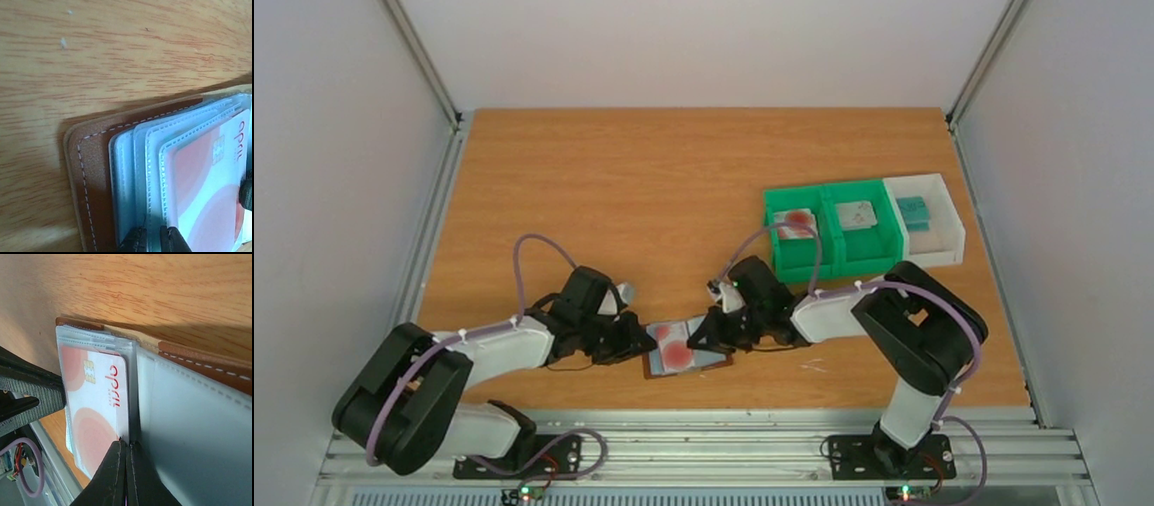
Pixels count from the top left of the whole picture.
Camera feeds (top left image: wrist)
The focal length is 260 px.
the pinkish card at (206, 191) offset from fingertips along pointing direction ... 0.7 inches
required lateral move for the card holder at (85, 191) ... Left
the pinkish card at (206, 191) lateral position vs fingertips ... 0.9 inches right
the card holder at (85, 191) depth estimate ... 3.1 inches
